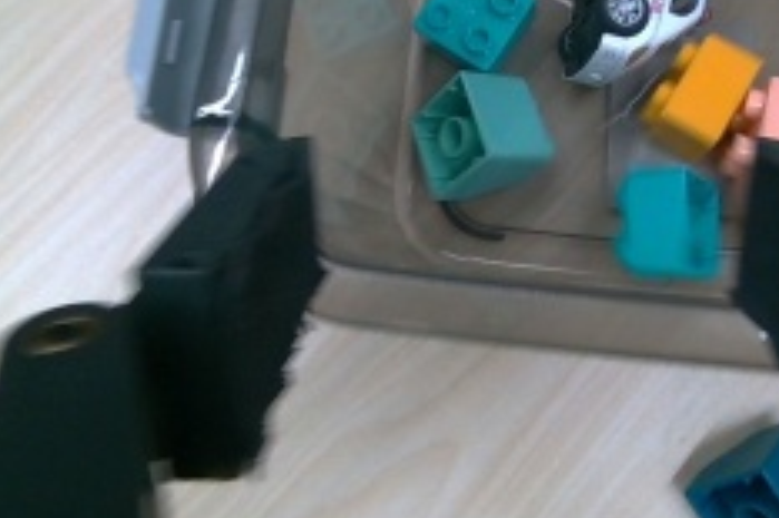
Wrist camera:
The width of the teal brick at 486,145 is 4cm.
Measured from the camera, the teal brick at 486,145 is 23cm away.
